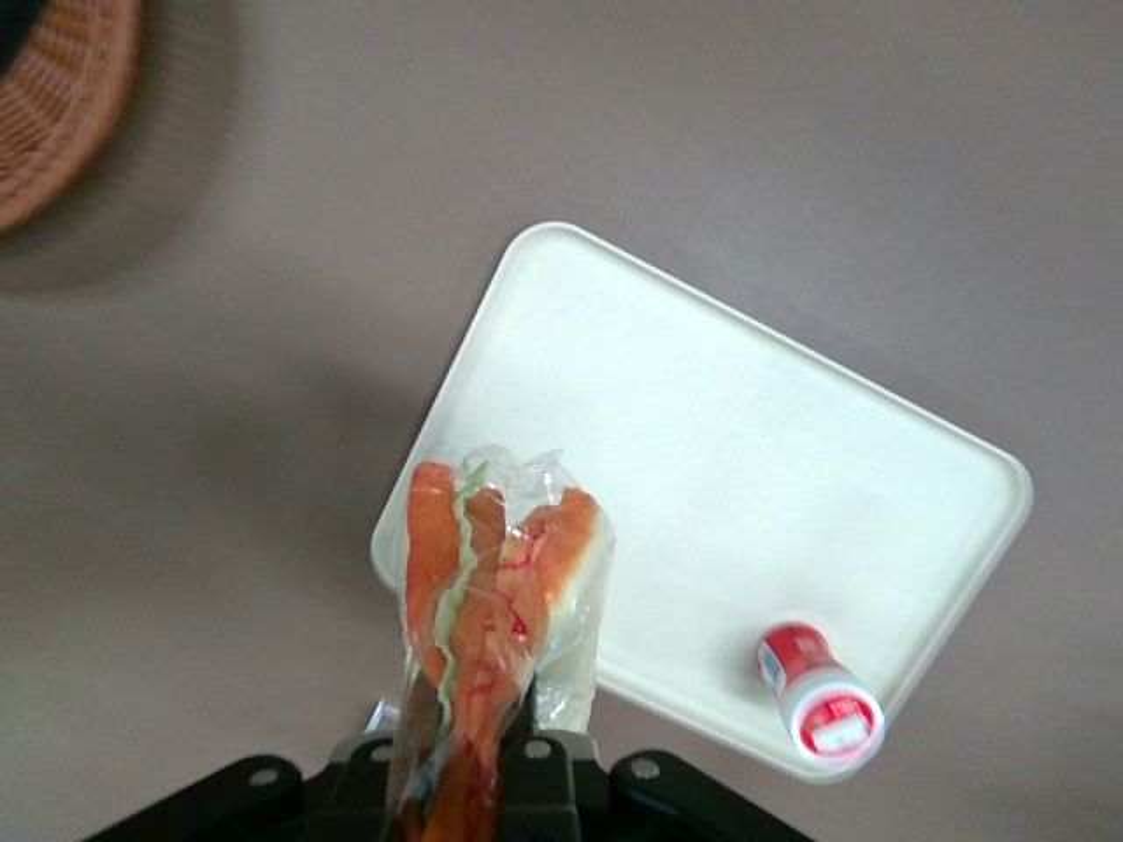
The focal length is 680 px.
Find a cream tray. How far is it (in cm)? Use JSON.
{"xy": [737, 441], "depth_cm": 44.2}
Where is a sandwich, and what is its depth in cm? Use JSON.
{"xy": [495, 586], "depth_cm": 15.0}
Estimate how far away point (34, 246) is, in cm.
42.4
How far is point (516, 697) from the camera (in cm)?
13.0
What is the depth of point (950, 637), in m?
0.467
